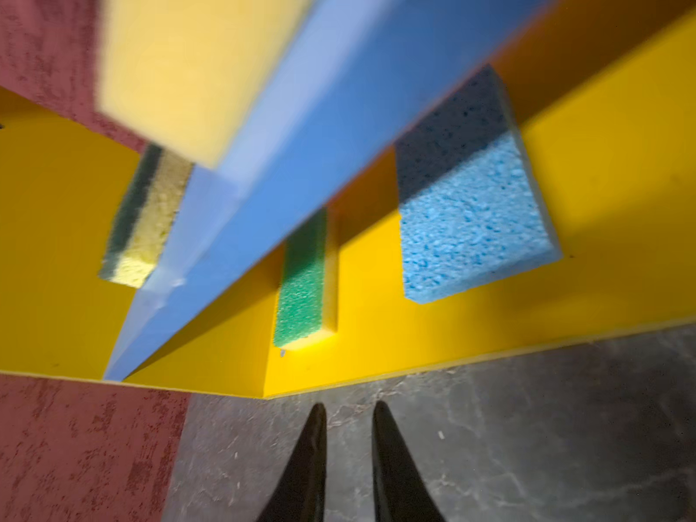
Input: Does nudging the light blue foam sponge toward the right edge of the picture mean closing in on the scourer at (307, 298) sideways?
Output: No.
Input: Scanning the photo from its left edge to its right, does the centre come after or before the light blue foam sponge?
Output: Before.
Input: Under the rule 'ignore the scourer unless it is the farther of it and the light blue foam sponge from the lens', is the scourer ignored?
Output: No.
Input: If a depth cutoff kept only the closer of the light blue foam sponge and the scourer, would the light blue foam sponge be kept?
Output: Yes.
